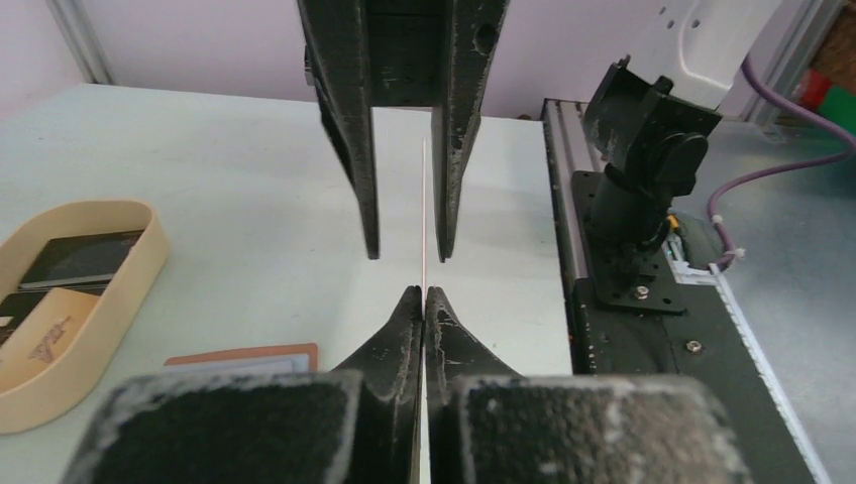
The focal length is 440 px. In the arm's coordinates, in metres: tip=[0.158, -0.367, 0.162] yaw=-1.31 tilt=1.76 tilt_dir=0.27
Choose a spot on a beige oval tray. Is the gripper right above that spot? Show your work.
Beige oval tray: pixel (36, 400)
Spot straight below the gripper: (425, 480)
Gap right in the image ≈ -0.226 m
Gap up in the image ≈ 0.030 m
Image right, in the arm's axes = (cos(yaw), sin(yaw)) = (cos(-1.31), sin(-1.31)) = (0.258, -0.966)
Image up, in the arm's axes = (-sin(yaw), cos(yaw)) = (0.966, 0.258)
Move = gap right × image right + gap up × image up = -0.226 × (0.258, -0.966) + 0.030 × (0.966, 0.258) = (-0.029, 0.226) m
New position = tip + move = (0.158, -0.367) + (-0.029, 0.226) = (0.129, -0.141) m
Distance to move = √((-0.029)² + 0.226²) = 0.228 m
Lined up (within 0.02 m)? 0.228 ≥ 0.02, so no
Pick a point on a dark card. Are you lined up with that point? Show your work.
Dark card: pixel (79, 261)
Spot straight below the gripper: (425, 480)
Gap right in the image ≈ -0.280 m
Gap up in the image ≈ 0.152 m
Image right, in the arm's axes = (cos(yaw), sin(yaw)) = (cos(-1.31), sin(-1.31)) = (0.258, -0.966)
Image up, in the arm's axes = (-sin(yaw), cos(yaw)) = (0.966, 0.258)
Move = gap right × image right + gap up × image up = -0.280 × (0.258, -0.966) + 0.152 × (0.966, 0.258) = (0.075, 0.310) m
New position = tip + move = (0.158, -0.367) + (0.075, 0.310) = (0.233, -0.057) m
Distance to move = √(0.075² + 0.310²) = 0.319 m
Lined up (within 0.02 m)? 0.319 ≥ 0.02, so no
